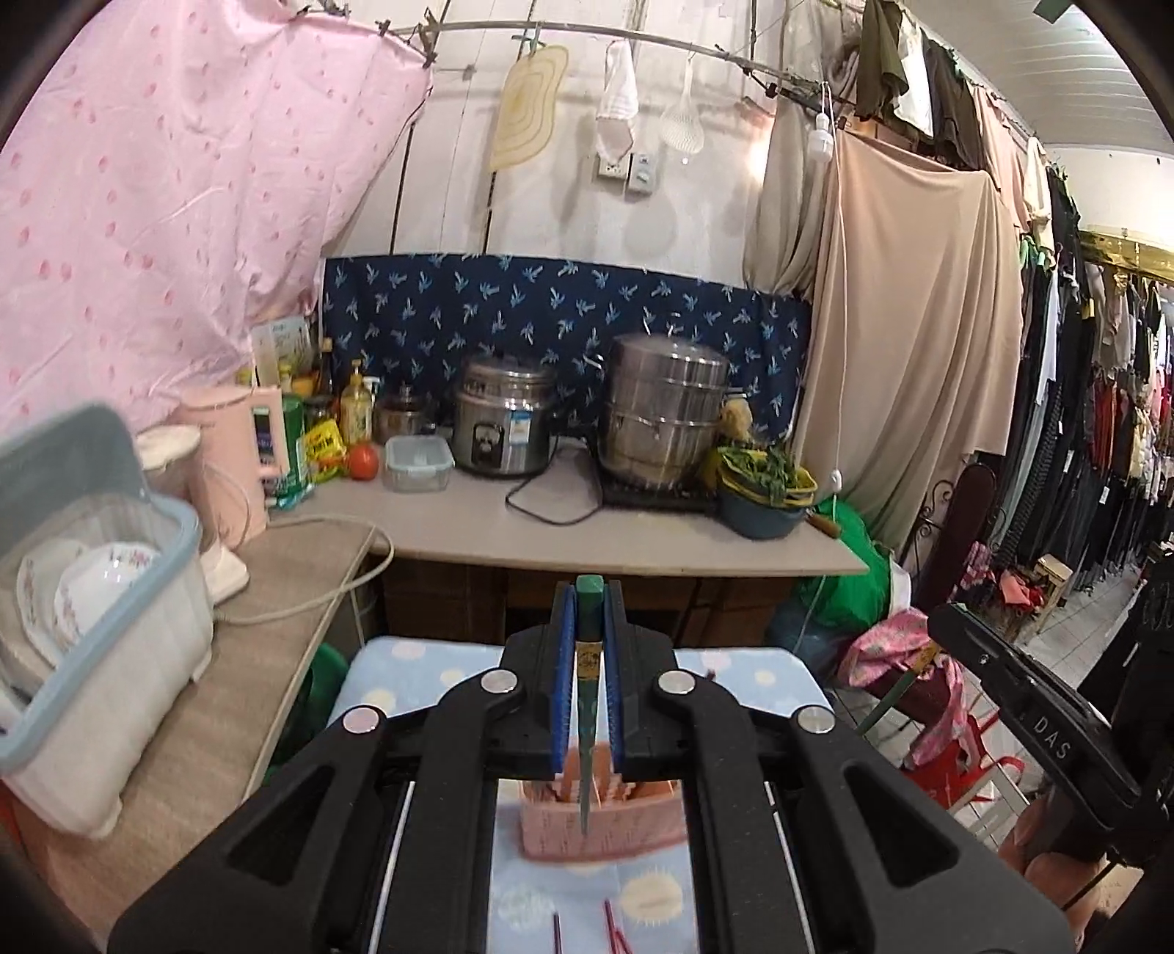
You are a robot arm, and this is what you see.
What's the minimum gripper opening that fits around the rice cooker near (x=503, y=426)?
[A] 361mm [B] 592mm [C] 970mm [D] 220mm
D
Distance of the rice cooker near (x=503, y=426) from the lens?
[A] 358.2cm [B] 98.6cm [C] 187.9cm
B
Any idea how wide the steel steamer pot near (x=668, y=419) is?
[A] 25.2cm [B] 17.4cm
A
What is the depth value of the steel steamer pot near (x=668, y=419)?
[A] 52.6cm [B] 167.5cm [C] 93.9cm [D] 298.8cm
C
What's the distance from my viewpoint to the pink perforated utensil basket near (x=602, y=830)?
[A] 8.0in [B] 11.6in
B
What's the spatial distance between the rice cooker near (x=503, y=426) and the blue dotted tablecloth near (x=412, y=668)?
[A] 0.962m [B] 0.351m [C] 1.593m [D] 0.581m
D
